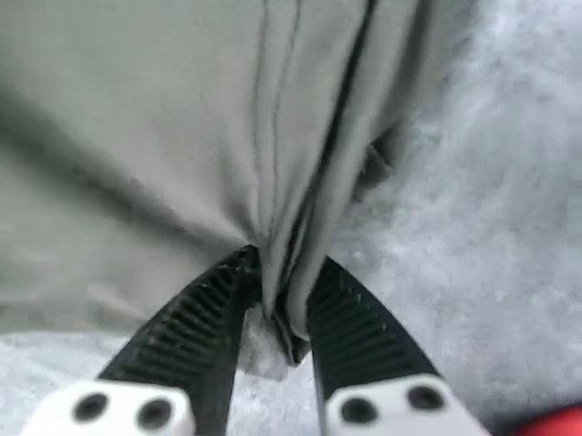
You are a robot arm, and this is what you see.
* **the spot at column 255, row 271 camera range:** 12 cm
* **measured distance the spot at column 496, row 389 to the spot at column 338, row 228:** 10 cm
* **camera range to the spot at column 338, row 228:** 13 cm
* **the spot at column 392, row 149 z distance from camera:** 11 cm
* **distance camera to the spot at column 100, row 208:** 14 cm
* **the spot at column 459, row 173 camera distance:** 12 cm
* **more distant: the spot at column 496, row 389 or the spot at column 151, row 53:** the spot at column 496, row 389
